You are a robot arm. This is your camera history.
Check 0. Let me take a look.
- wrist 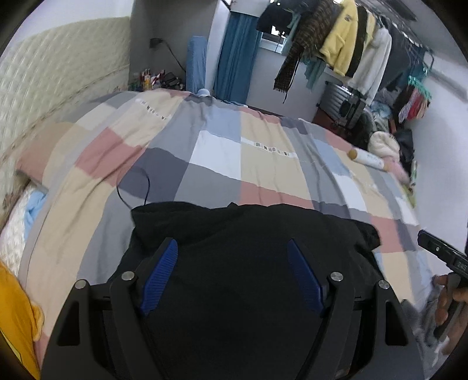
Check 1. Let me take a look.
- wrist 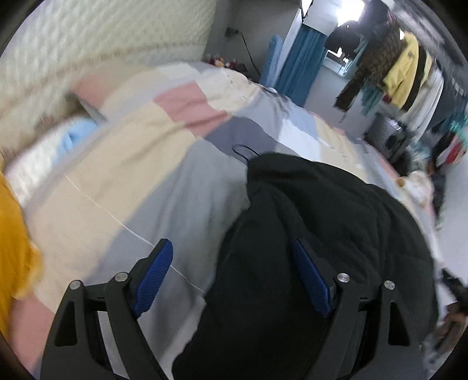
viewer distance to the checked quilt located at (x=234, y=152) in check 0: 60.9cm
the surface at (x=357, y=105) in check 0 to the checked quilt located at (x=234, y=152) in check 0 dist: 173.6cm
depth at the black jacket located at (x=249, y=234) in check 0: 21.7cm
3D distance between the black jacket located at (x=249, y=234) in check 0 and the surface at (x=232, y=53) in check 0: 203.4cm
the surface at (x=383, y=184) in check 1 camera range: 56.0cm
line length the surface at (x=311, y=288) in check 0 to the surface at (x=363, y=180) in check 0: 87.8cm
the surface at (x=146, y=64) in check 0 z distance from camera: 98.3cm
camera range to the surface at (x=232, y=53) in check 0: 152.7cm
